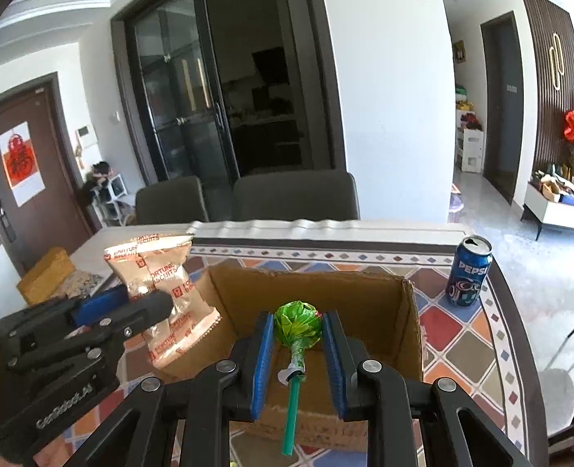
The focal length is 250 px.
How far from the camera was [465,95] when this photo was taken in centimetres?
259.8

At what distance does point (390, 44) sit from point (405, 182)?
743mm

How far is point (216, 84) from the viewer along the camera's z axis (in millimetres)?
1333

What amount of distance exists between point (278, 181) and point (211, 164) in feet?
3.859

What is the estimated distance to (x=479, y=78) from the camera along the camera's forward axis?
6.795 ft

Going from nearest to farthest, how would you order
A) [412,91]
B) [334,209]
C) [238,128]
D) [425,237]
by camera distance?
1. [425,237]
2. [334,209]
3. [412,91]
4. [238,128]

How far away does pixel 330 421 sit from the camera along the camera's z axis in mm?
127

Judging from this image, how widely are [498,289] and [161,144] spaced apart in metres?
2.103

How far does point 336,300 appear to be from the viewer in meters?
0.261

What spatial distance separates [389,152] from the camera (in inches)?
46.62

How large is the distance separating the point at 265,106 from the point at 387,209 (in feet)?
8.569

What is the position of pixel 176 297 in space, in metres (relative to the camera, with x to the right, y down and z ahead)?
(-0.071, 0.039, 0.146)

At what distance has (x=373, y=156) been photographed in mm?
1222

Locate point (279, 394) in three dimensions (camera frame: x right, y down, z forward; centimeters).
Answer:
(-1.1, 19.4, 26.2)

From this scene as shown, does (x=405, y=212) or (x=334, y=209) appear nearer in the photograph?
(x=334, y=209)

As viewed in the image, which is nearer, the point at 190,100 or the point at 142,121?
the point at 190,100

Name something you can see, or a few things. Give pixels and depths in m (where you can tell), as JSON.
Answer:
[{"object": "blue Pepsi can", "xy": [469, 273], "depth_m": 0.298}, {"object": "green-wrapped lollipop", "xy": [297, 323], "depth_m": 0.113}, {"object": "yellow box", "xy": [46, 275]}]

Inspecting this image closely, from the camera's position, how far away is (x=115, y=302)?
0.137 m
